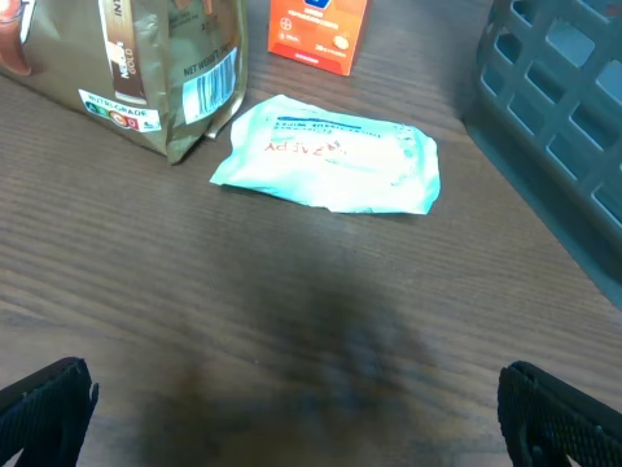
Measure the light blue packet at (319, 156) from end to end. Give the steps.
Real size ≈ 12.6 cm
Edges: (233, 136), (439, 185)
Size in the image = √((439 − 233)² + (185 − 136)²) = 212 px
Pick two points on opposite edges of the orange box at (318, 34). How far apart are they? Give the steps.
Real size ≈ 6.7 cm
Edges: (270, 32), (359, 37)
Size in the image = √((359 − 270)² + (37 − 32)²) = 89 px
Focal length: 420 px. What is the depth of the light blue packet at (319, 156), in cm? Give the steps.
Distance = focal length × real size ÷ size in the image = 420 × 12.6 ÷ 212 = 25.0 cm
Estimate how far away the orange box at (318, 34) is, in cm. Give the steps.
Distance = focal length × real size ÷ size in the image = 420 × 6.7 ÷ 89 = 31.6 cm
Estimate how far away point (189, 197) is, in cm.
24.5
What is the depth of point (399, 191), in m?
0.234
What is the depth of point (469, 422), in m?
0.191
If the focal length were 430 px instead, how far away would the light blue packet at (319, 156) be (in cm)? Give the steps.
Distance = focal length × real size ÷ size in the image = 430 × 12.6 ÷ 212 = 25.6 cm
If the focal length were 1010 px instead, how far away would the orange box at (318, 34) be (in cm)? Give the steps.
Distance = focal length × real size ÷ size in the image = 1010 × 6.7 ÷ 89 = 76.0 cm
